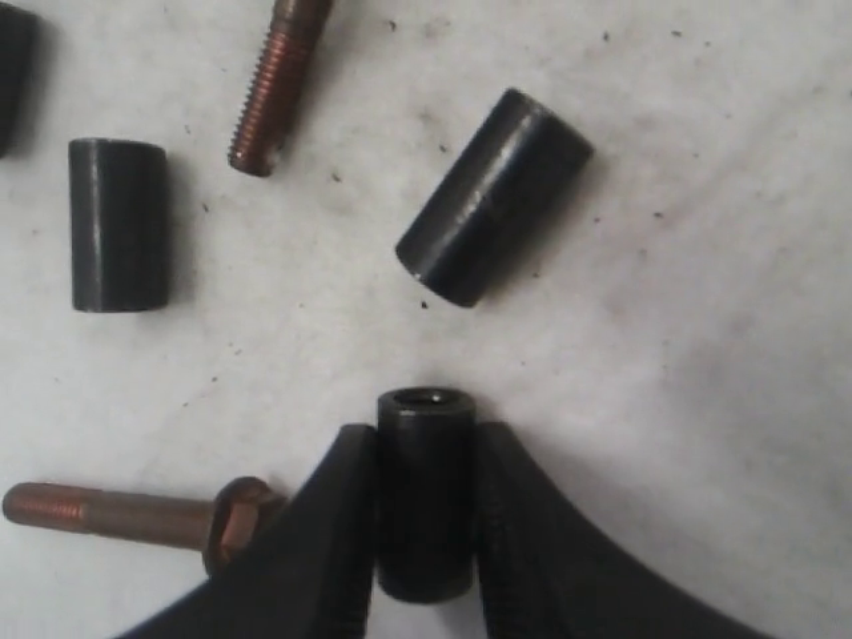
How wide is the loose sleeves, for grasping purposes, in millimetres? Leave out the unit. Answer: 17
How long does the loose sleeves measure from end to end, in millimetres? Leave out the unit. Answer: 34
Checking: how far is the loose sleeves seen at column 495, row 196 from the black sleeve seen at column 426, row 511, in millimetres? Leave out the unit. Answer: 52
